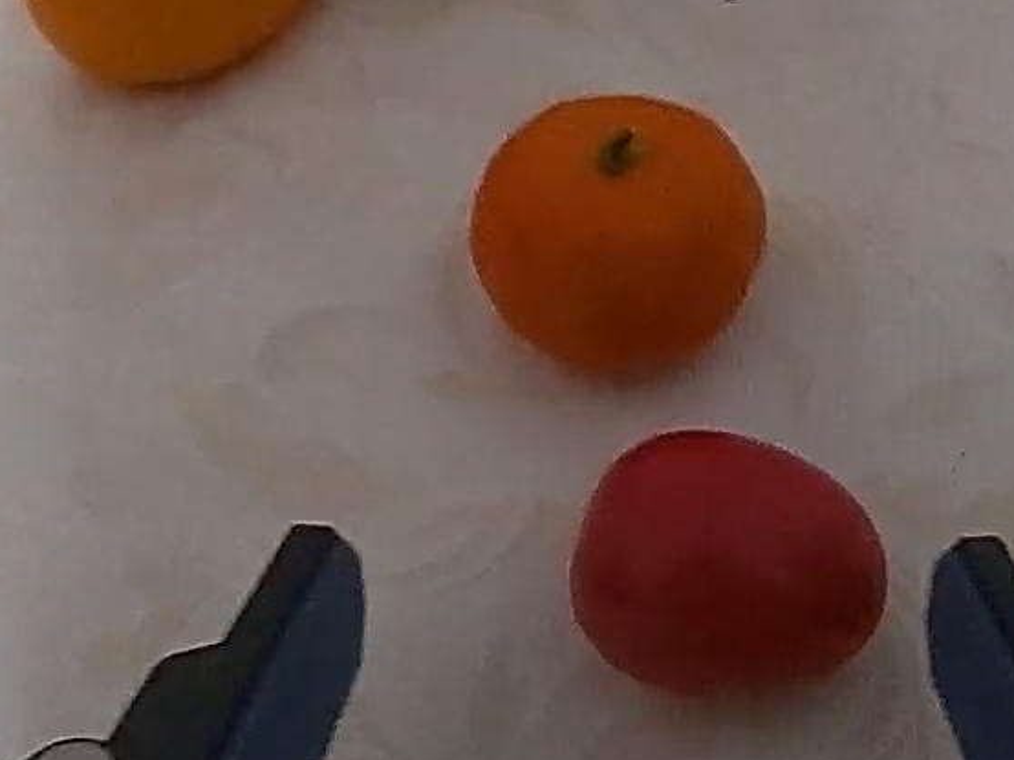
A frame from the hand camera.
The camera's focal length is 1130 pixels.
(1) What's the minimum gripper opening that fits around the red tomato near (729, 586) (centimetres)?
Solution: 3.4 centimetres.
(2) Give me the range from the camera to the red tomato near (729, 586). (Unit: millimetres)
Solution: 110 millimetres.
